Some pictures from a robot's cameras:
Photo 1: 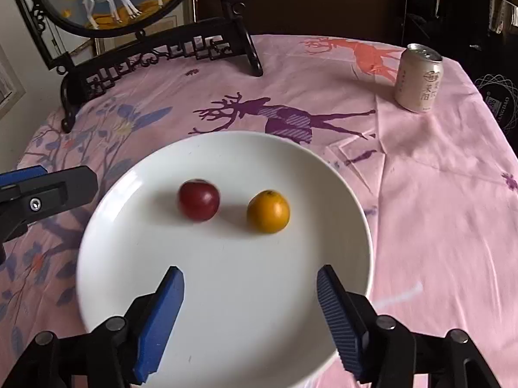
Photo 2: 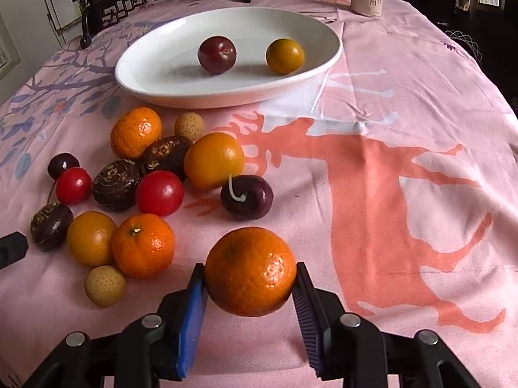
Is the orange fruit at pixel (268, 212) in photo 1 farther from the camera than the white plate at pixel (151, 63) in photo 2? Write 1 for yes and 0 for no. 0
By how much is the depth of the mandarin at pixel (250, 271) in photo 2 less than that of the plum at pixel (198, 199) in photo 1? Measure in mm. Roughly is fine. 128
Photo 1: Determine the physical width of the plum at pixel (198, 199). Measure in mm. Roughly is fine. 38
